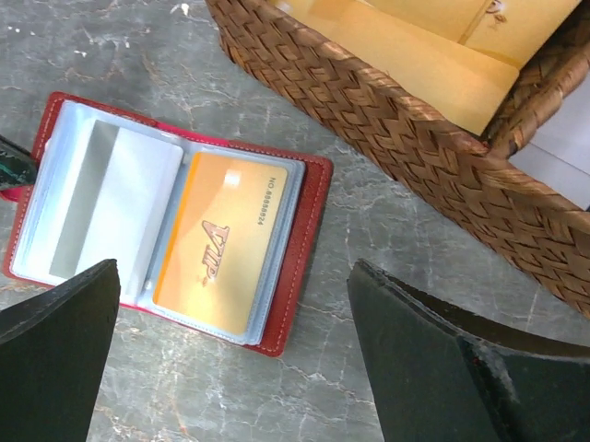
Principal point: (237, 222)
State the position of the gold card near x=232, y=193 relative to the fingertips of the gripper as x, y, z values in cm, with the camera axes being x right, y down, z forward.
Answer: (-0.1, -3.1, 5.4)
